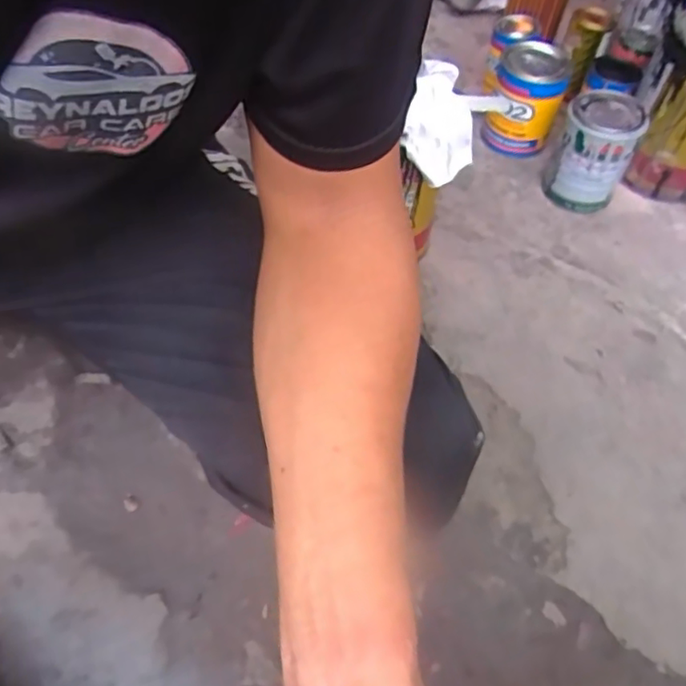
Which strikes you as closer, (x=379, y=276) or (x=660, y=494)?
(x=379, y=276)

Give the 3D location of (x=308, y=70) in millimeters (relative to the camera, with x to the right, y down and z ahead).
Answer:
(-15, -118, 269)

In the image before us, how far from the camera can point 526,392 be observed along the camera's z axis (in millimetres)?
733

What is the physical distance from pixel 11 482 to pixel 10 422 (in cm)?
6.2

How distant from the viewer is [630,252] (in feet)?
2.828

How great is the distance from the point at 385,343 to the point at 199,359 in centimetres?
14.0

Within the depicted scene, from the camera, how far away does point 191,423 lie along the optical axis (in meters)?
0.399

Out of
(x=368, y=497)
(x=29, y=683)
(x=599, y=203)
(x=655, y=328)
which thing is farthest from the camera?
(x=599, y=203)

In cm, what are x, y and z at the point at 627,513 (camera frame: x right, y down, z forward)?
(30.1, 18.0, 65.4)

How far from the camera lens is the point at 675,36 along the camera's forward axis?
31.34 inches

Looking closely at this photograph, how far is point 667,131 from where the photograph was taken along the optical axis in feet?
2.762

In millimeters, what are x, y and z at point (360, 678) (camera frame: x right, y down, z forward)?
(7, 127, 235)

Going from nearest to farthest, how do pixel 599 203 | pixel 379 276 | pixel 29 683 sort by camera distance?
pixel 379 276 < pixel 29 683 < pixel 599 203

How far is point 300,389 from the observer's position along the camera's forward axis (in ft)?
0.992

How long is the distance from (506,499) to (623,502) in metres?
0.128

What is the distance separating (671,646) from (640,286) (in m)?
0.447

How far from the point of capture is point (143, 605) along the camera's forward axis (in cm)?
57.5

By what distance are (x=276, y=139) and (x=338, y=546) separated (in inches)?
7.72

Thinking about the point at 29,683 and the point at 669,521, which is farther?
the point at 669,521

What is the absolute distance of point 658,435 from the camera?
70.2 centimetres

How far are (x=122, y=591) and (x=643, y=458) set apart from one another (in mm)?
561

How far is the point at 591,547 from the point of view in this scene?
2.030 feet

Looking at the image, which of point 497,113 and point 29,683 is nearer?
point 29,683
